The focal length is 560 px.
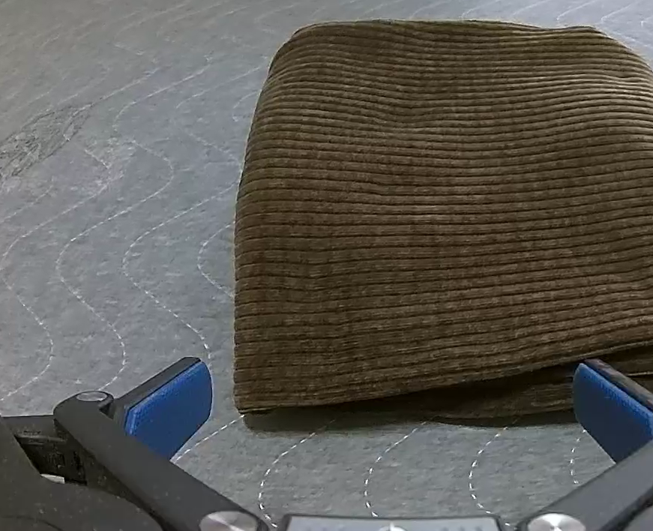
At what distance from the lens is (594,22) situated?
0.550m

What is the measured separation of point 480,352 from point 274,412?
0.117 metres

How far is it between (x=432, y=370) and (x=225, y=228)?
193 millimetres

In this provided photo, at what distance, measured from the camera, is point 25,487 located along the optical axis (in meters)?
0.068

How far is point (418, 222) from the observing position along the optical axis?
29.7 cm

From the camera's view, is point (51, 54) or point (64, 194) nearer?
point (64, 194)

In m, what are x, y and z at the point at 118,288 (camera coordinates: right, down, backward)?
(-0.144, 0.017, -0.367)

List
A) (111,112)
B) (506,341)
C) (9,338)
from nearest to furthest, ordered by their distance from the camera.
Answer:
(506,341) → (9,338) → (111,112)

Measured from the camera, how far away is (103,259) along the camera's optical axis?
0.384m

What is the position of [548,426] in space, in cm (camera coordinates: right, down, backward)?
(11.8, 8.9, -27.8)

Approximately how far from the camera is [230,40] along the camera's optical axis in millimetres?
557

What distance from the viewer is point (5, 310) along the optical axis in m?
0.363

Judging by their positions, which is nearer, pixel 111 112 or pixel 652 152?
pixel 652 152

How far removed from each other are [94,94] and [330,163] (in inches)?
13.33

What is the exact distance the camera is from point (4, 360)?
0.338m

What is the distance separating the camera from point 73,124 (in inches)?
19.31

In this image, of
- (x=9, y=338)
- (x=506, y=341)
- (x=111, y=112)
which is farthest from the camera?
(x=111, y=112)

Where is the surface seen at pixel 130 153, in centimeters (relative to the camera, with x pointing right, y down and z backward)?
(-17.0, -9.3, -45.4)

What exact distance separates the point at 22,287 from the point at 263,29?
0.367 meters

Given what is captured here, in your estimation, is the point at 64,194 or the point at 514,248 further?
the point at 64,194

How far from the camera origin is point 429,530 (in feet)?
0.206

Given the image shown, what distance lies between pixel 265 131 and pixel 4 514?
285 mm

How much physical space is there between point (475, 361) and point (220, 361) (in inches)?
5.93
